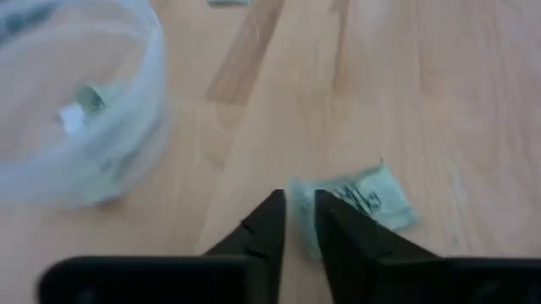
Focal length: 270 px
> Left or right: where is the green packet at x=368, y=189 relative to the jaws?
I'd say right.
